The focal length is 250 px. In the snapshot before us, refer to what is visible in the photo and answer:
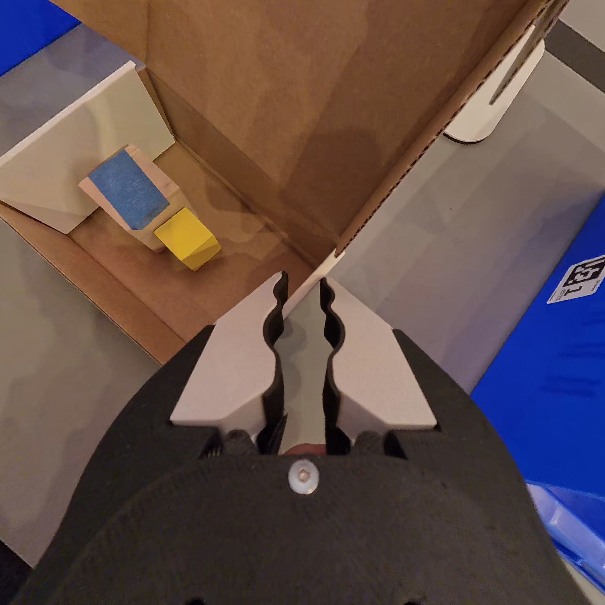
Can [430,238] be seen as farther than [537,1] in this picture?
Yes

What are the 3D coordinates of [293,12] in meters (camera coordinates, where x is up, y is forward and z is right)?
(0.110, 0.096, -0.003)

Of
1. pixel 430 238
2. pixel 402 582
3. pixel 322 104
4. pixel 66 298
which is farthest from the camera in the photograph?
pixel 430 238

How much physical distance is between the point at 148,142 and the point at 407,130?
0.559ft

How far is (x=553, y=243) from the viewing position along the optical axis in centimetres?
21.5

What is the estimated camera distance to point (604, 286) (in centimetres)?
15.3

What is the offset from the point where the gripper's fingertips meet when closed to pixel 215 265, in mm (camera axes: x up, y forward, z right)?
(12, 28, -62)

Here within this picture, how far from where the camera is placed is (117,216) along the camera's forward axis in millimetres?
139

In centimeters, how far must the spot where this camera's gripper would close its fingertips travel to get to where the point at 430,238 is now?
12.2

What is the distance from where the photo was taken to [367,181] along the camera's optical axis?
0.115 meters

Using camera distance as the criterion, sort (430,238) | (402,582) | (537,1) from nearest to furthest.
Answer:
(402,582)
(537,1)
(430,238)

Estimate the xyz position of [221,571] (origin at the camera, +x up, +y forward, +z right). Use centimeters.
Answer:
(-4.1, 3.9, -1.2)

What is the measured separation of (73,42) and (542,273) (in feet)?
1.393

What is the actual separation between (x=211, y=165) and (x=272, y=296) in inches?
5.14

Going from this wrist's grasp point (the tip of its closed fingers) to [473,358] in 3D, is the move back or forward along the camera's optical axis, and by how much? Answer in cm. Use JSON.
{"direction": "forward", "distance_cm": 3.8}

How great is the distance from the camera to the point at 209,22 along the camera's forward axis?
0.113m

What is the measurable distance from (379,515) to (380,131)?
0.123 m

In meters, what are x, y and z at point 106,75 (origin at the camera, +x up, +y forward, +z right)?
(0.181, 0.202, -0.156)

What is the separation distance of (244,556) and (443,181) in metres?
0.261

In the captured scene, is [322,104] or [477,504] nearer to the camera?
[477,504]

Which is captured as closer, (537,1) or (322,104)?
(537,1)

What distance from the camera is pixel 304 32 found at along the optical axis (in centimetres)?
9.8

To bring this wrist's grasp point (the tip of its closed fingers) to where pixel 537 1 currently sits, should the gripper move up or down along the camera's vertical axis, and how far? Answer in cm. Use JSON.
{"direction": "up", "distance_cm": 6.6}

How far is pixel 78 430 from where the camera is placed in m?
0.157

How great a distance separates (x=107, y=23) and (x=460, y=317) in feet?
0.878

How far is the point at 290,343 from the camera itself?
180 millimetres

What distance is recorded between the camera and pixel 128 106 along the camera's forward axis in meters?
0.151
